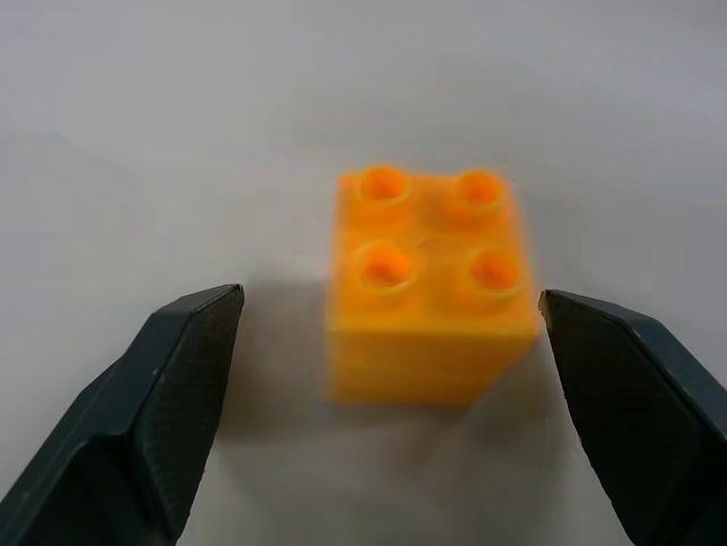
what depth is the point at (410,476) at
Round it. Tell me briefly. Close to 3 inches.
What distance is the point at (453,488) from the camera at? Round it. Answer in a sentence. It's about 3 inches away.
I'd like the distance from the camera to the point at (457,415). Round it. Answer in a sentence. That's 4 inches.
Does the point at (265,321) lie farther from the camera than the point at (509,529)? yes
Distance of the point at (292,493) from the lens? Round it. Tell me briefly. 3 inches from the camera.
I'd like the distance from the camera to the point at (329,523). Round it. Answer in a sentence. That's 3 inches.
